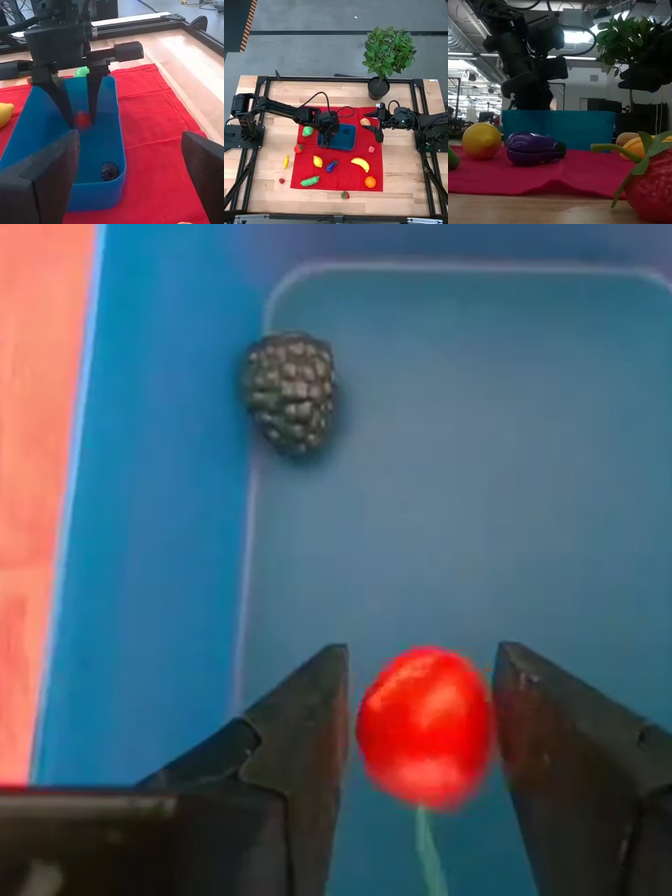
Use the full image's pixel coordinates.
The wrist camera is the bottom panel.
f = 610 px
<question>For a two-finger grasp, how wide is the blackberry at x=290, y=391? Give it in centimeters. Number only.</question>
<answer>2</answer>
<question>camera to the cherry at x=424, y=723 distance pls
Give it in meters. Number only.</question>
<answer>0.10</answer>
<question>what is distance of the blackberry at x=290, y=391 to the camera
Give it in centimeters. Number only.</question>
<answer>13</answer>
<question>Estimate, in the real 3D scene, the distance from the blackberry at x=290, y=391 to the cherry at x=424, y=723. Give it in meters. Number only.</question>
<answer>0.08</answer>
